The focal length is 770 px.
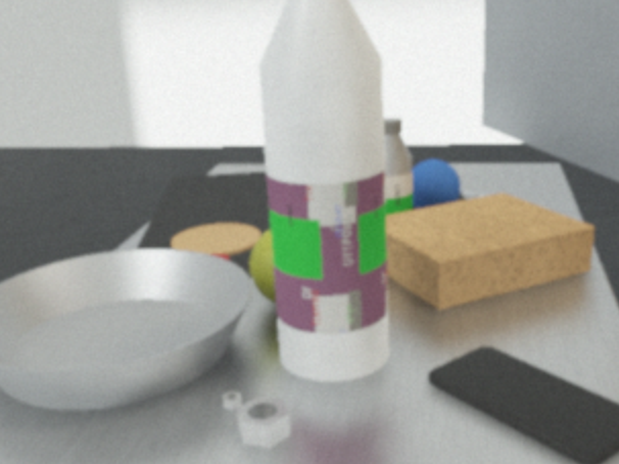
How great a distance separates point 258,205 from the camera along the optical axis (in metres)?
1.017

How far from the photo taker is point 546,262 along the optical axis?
72.1 cm

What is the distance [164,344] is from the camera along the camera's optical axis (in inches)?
25.36

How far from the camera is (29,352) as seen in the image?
643mm

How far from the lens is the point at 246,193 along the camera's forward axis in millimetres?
1075

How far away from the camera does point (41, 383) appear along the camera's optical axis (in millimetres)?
536

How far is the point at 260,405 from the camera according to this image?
1.721 feet

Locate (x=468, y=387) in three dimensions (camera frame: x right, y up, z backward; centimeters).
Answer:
(11.4, -11.1, -54.5)

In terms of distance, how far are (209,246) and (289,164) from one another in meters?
0.352

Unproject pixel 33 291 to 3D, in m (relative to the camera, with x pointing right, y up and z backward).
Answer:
(-0.253, -0.054, -0.703)

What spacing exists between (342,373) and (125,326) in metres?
0.217

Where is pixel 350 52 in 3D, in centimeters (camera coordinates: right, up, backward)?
(2.7, 11.9, -50.9)

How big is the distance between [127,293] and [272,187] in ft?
0.836

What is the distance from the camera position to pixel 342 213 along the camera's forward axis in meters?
0.537

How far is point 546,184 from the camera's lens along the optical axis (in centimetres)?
103.8

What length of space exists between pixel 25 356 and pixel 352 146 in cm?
33.1
